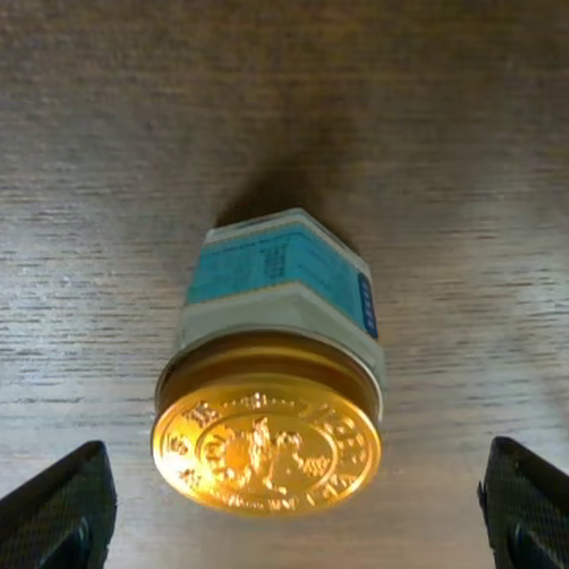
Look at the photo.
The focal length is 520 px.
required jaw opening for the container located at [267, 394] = 3.7 centimetres
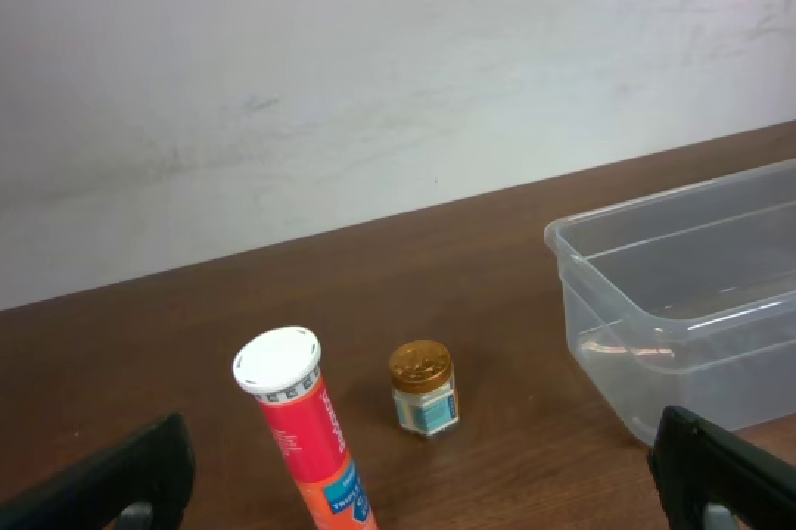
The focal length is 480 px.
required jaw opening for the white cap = 3.2 centimetres
